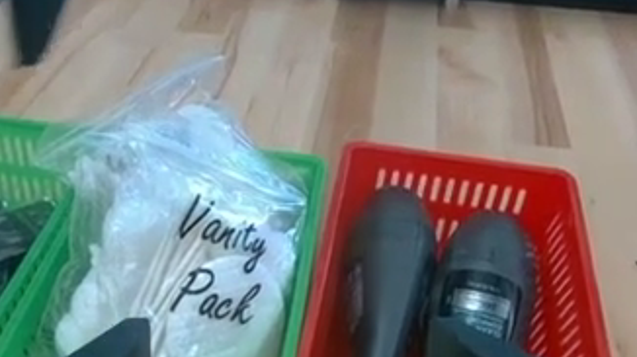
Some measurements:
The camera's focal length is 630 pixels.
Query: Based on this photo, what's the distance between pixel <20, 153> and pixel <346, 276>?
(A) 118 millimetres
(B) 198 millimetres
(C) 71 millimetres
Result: (B) 198 millimetres
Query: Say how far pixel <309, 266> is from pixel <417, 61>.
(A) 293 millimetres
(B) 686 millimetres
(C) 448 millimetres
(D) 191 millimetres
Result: (A) 293 millimetres
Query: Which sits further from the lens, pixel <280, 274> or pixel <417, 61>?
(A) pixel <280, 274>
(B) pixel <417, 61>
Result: (B) pixel <417, 61>
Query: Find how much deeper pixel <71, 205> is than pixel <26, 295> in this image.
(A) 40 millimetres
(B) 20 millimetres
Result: (A) 40 millimetres
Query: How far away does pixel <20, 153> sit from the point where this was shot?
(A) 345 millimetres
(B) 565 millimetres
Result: (A) 345 millimetres
